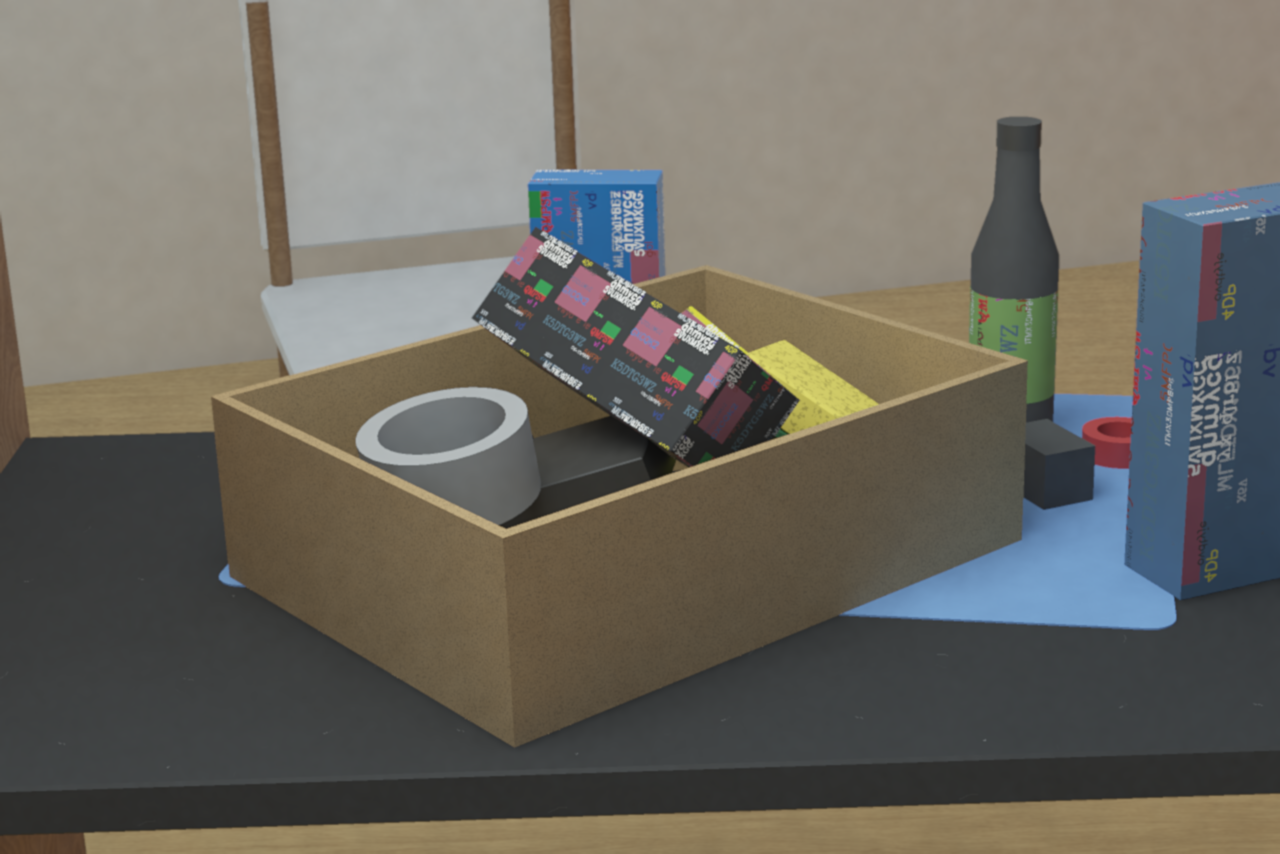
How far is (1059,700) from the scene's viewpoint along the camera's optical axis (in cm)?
119.0

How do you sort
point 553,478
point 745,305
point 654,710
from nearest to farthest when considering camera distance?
point 654,710, point 553,478, point 745,305

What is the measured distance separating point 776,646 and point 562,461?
0.572ft

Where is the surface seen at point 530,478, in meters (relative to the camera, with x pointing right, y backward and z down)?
(-0.063, -1.273, 0.030)

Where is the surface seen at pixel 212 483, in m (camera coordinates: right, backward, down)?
(-0.298, -1.530, 0.039)

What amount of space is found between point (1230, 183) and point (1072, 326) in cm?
63.3

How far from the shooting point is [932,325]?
4.07 metres

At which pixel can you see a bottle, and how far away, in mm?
(1018, 266), 1478 mm

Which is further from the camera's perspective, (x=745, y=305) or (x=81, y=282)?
(x=81, y=282)

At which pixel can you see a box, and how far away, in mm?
(633, 354), 1296 mm

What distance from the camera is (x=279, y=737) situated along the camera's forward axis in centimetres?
117.7

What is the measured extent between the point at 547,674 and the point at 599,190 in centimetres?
52.2

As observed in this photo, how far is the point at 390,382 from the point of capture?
140.8 cm

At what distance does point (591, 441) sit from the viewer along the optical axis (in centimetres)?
133.9

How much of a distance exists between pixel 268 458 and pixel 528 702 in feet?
0.81

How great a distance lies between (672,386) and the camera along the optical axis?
127.0cm

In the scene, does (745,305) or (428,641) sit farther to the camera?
(745,305)

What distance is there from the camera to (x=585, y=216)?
1593 mm

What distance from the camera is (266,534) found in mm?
1321
